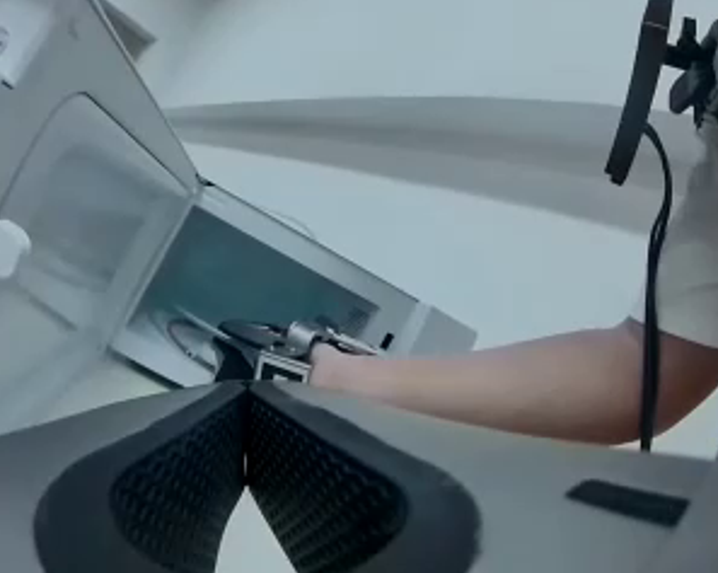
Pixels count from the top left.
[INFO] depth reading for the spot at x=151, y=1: 209.7cm
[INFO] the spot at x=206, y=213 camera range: 40.6cm
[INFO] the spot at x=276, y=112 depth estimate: 129.0cm
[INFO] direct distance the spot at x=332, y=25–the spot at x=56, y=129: 142.4cm
